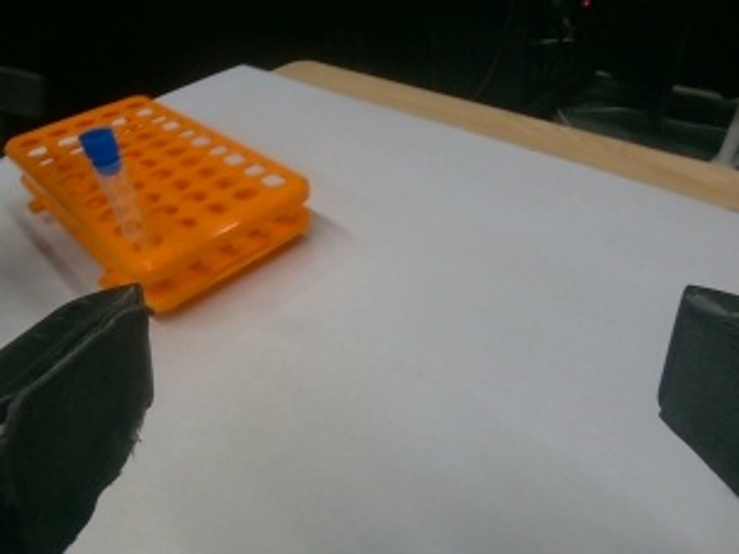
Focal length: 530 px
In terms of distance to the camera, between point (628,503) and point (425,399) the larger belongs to point (425,399).
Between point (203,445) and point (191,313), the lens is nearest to point (203,445).
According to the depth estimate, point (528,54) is 160 cm from the camera.
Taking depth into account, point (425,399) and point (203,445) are 11 cm apart.
